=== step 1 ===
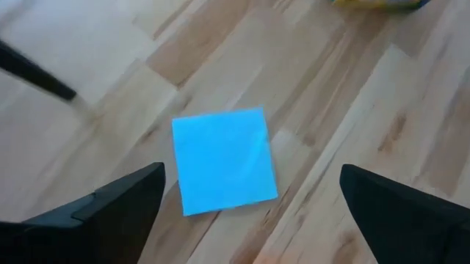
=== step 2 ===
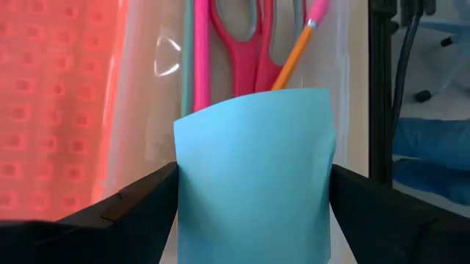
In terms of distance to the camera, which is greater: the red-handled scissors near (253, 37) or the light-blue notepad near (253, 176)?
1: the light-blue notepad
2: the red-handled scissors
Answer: 2
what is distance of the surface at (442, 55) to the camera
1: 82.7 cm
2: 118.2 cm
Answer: 2
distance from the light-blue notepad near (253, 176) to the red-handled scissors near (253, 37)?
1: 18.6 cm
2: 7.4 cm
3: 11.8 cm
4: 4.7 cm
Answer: 3
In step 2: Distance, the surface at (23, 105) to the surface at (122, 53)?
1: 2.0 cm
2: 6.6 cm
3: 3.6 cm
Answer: 2
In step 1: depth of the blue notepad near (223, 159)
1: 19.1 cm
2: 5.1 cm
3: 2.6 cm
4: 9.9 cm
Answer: 1
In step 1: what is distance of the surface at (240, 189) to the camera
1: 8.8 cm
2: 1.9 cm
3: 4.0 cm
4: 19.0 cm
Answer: 4
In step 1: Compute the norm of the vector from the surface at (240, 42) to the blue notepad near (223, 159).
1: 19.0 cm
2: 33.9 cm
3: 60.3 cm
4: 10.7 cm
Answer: 4
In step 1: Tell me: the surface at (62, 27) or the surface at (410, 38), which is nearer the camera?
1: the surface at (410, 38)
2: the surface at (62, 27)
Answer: 2
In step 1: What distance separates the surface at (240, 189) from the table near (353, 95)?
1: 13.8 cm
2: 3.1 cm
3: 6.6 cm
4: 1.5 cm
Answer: 1
